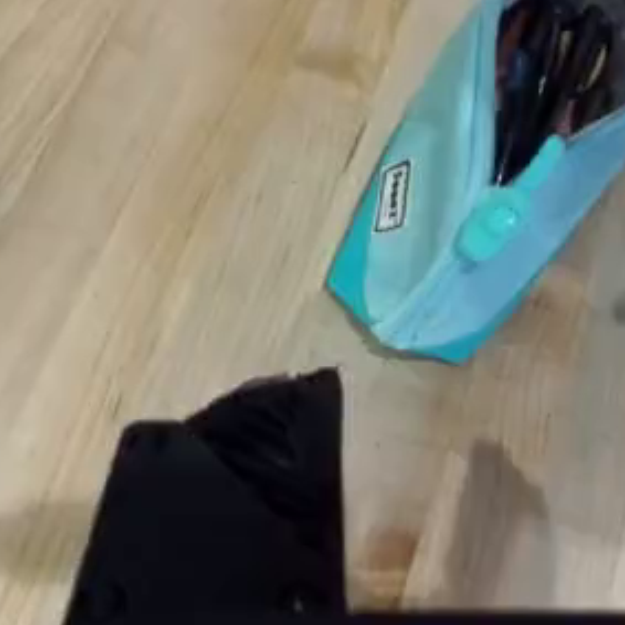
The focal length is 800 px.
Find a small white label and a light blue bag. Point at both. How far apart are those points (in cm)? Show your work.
Small white label: at (394, 186), depth ~ 36.1 cm
Light blue bag: at (453, 237), depth ~ 30.6 cm
Gap in the image plane ~ 3.5 cm
Depth gap = 36.1 - 30.6 = 5.5 cm
Distance = sqrt(gap in the image plane**2 + depth gap**2) = sqrt(3.5**2 + 5.5**2) = 6.5 cm
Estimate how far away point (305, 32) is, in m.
0.43
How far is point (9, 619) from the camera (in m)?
0.32
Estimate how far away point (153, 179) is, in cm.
38.7
